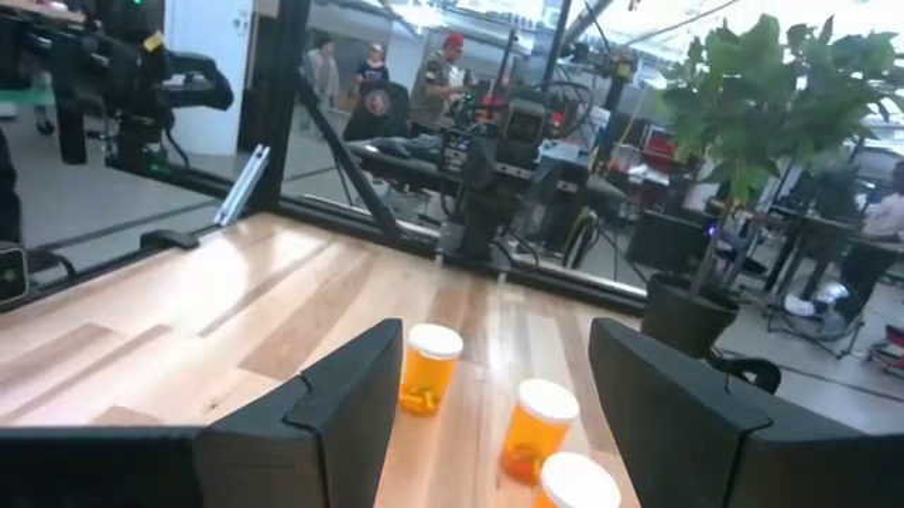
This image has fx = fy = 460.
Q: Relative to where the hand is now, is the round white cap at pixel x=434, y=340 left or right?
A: Left.
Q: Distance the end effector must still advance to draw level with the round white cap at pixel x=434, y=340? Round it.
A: Roughly 23cm.
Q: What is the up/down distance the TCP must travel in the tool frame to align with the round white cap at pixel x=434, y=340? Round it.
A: 14cm down.
